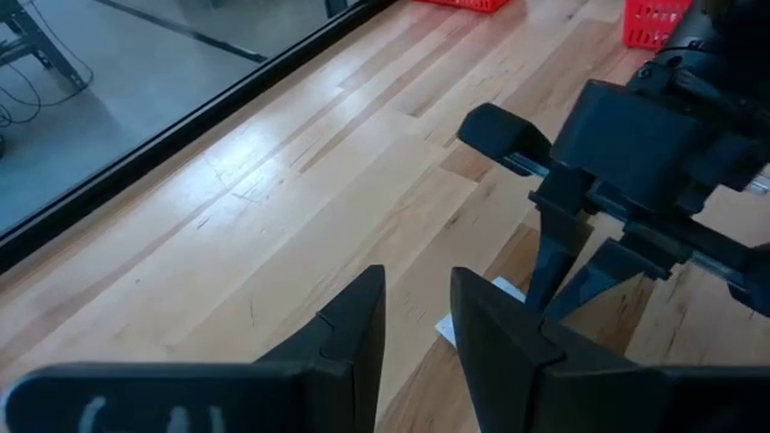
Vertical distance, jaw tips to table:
5.1 in
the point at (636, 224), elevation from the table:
3.2 in
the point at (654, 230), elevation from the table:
3.1 in
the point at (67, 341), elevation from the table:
0.0 in
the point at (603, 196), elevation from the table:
3.5 in
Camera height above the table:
8.9 in
